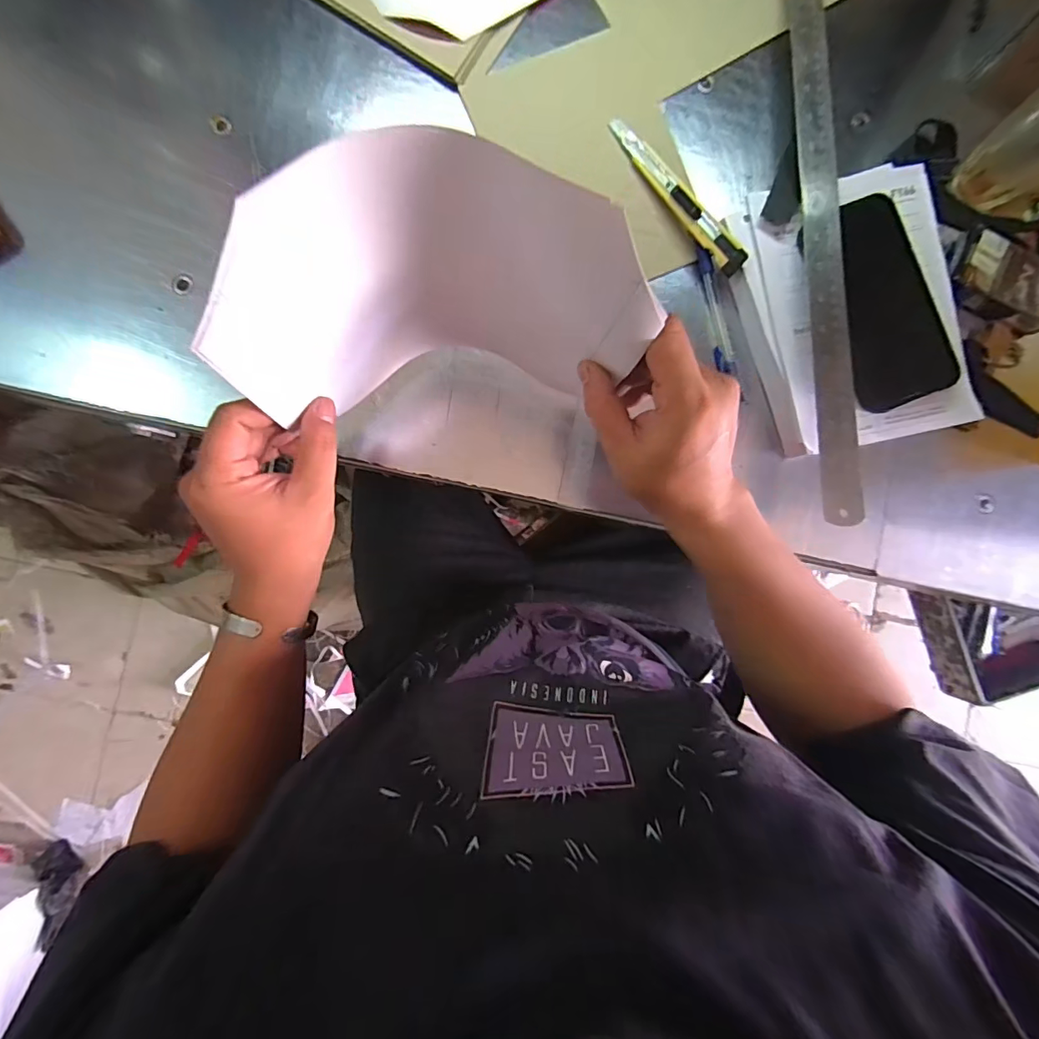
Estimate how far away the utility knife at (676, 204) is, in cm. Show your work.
Opposite edges: (612, 121), (740, 269)
Physical size parallel to the image plane ≈ 16.0 cm
Apparent size = √((740 - 612)² + (269 - 121)²) = 196 px
Focal length ≈ 490 px
Distance from the camera = focal length × physical size / apparent size = 490 × 16.0 / 196 = 40.0 cm
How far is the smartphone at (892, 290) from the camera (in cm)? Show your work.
Opposite edges: (842, 205), (917, 400)
Physical size parallel to the image plane ≈ 16.6 cm
Apparent size = √((917 - 842)² + (400 - 205)²) = 209 px
Distance from the camera = focal length × physical size / apparent size = 490 × 16.6 / 209 = 38.9 cm
